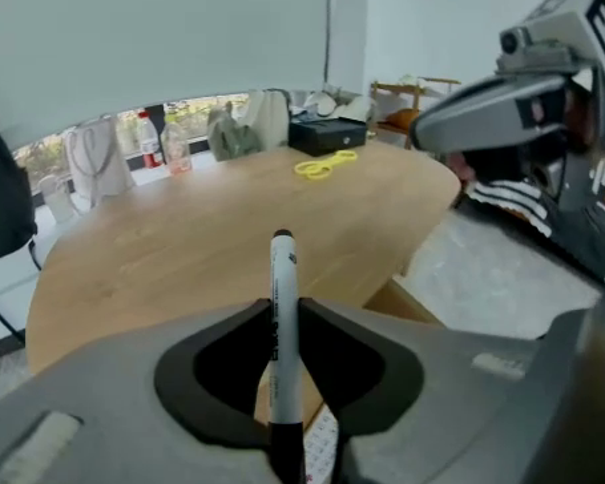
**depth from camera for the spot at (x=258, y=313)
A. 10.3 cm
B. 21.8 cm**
A

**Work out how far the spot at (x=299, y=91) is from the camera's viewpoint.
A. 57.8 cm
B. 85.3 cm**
B

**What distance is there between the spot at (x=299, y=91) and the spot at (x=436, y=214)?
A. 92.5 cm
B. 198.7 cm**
A

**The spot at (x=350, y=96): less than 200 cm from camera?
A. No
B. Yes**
B

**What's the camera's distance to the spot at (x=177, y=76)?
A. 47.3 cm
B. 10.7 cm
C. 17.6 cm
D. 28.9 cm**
A

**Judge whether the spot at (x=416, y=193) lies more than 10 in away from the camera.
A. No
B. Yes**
B

